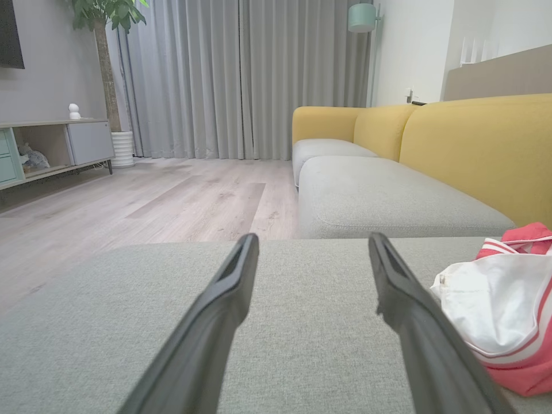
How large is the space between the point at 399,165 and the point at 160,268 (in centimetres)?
127.3

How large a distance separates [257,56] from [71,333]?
12.302 ft

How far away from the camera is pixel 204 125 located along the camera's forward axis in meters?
3.735

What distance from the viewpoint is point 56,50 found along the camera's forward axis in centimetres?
259.1

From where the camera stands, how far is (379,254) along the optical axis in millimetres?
91

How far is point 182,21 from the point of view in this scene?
3.440 meters

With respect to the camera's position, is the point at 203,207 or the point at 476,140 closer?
the point at 476,140

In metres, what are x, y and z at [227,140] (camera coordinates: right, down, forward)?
(-0.606, -0.863, 3.771)

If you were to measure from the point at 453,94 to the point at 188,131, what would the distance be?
10.079ft

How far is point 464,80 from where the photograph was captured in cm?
149.8

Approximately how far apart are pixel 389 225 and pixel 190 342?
657mm

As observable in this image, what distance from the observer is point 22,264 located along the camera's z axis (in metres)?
1.202

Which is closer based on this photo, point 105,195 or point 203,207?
point 203,207

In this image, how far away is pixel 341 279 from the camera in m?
0.342

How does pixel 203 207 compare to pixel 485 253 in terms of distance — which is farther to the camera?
pixel 203 207

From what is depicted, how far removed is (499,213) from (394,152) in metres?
1.086

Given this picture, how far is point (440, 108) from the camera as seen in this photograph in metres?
1.262

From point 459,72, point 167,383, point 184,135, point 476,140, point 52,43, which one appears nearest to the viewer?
point 167,383

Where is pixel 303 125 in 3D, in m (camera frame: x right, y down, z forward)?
(0.288, -0.846, 2.926)

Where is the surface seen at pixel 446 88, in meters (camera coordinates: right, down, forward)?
(1.089, -0.763, 1.691)

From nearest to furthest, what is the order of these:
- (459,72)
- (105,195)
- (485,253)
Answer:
(485,253) < (459,72) < (105,195)

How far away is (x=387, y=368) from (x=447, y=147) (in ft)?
3.830

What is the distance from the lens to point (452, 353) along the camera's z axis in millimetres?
56
